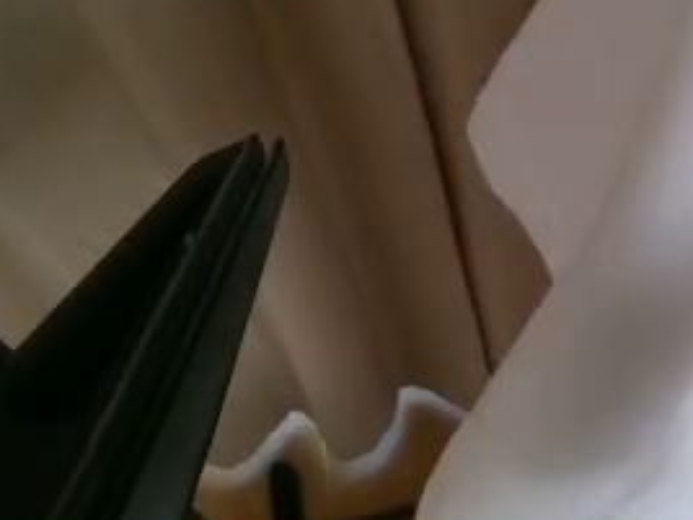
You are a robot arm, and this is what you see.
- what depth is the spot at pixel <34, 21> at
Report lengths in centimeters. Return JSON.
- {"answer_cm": 65.5}
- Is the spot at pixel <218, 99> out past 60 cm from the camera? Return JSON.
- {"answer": true}
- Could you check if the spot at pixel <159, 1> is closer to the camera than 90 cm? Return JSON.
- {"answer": true}
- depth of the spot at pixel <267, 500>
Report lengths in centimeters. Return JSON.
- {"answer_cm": 131.8}
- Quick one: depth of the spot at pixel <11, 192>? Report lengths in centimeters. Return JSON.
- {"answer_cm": 80.0}
